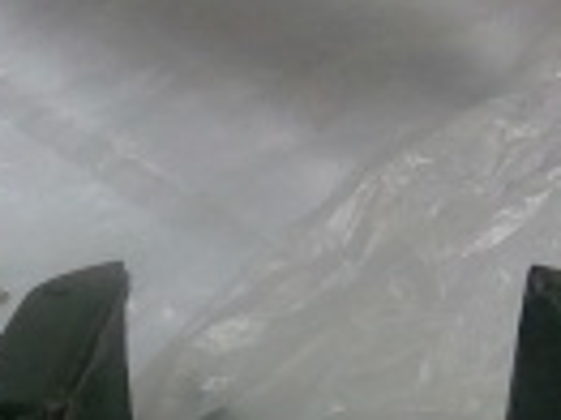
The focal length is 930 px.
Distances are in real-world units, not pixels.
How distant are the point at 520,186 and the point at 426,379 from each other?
0.046 meters

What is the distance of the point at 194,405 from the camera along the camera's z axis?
0.486 feet

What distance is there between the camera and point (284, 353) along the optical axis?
156 millimetres

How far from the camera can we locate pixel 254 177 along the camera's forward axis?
7.20 inches

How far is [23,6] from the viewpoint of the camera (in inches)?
7.87

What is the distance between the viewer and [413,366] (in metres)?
0.158

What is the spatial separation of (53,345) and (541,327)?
0.169 feet

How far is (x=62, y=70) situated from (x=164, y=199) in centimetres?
3.8

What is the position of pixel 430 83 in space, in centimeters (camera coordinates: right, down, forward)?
(3.1, -2.6, 20.1)

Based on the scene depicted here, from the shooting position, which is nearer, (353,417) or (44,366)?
(44,366)

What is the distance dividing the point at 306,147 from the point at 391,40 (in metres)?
0.033

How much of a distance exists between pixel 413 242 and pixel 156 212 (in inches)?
1.88

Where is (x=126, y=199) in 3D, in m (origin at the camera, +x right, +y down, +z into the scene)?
(-0.029, -0.002, 0.176)

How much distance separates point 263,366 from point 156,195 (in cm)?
4.3

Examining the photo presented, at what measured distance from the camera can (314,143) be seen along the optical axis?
0.190 metres

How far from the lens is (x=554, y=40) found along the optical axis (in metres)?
0.210

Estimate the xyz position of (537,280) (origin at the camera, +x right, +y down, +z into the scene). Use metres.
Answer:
(0.028, 0.008, 0.104)

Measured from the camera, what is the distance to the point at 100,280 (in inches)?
4.00

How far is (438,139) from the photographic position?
184 mm

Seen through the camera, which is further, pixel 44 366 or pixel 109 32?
pixel 109 32
